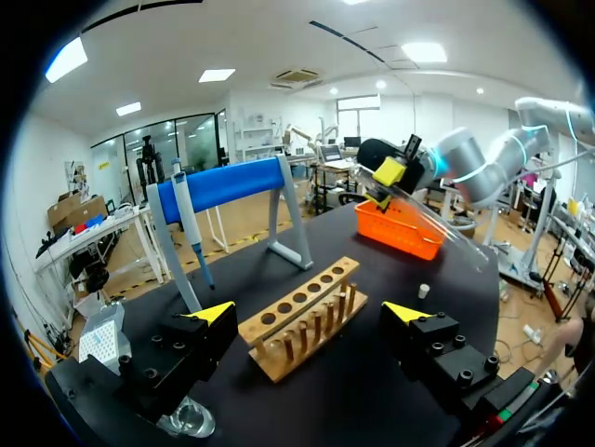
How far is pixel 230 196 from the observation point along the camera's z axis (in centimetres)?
34.7

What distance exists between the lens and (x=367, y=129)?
523.1 centimetres

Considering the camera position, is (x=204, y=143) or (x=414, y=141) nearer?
(x=414, y=141)

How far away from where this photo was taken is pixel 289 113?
4787 millimetres

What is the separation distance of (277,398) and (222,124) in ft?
20.222

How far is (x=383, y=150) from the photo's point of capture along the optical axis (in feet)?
0.924

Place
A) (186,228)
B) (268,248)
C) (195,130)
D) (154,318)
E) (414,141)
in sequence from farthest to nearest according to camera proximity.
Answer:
(195,130) > (268,248) > (154,318) > (186,228) > (414,141)

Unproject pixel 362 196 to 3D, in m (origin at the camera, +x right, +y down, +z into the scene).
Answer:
(0.415, -0.279, 1.458)

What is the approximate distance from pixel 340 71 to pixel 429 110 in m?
2.403

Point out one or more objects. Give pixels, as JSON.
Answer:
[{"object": "wooden rack", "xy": [307, 321]}, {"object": "beaker", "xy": [191, 420]}]

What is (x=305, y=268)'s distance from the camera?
0.485 m

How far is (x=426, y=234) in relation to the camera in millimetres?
571

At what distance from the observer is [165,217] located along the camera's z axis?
268 millimetres

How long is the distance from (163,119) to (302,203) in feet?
15.001

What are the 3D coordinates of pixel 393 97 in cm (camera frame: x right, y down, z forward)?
(237.0, -375.5, 412.3)

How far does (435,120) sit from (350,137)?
268.2cm

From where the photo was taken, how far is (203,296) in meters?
0.400

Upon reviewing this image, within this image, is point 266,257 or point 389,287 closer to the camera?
point 389,287
